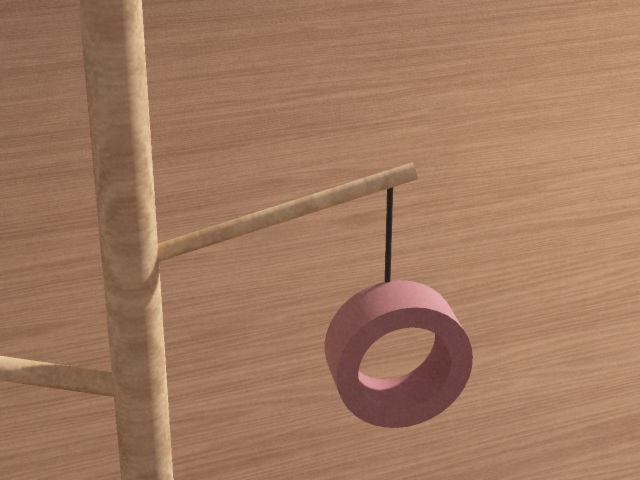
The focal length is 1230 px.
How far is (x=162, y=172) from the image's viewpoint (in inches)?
44.97

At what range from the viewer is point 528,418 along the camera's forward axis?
0.789 m

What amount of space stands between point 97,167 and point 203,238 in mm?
42

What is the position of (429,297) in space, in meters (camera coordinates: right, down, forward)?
(0.037, 0.019, 0.410)

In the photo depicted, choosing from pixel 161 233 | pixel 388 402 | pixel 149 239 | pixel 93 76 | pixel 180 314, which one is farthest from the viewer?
pixel 161 233

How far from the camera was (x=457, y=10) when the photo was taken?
5.317 ft

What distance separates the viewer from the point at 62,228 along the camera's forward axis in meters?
1.037

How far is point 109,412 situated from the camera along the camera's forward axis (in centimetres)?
79.5

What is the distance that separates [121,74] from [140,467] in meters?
0.141

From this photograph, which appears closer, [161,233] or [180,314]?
[180,314]

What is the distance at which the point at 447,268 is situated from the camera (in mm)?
972

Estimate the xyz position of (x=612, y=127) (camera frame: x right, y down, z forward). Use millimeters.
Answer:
(296, -114, 1244)

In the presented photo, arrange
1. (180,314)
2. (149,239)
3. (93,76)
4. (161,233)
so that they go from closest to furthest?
(93,76) < (149,239) < (180,314) < (161,233)

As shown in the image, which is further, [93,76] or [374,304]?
[374,304]

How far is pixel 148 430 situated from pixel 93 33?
13.8 centimetres

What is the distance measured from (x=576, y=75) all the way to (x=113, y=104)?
3.588ft

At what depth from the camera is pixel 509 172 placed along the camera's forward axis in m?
1.142

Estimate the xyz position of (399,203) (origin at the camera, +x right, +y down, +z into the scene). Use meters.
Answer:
(0.070, -0.032, 1.081)

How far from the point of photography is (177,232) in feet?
3.378

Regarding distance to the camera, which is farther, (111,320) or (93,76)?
(111,320)

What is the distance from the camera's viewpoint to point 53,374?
1.329 feet

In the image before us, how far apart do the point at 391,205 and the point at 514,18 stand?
123.8 cm

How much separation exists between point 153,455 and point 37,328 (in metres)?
0.493
